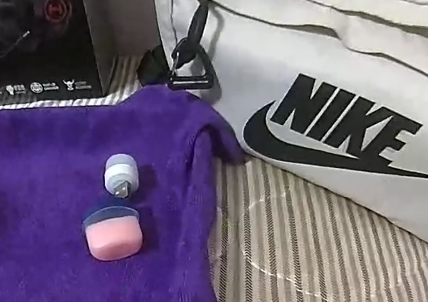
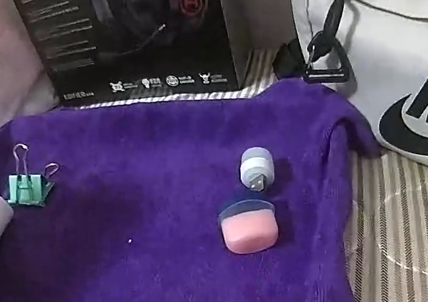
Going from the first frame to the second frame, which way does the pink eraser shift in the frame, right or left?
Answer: right
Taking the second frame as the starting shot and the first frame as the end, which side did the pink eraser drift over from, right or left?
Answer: right
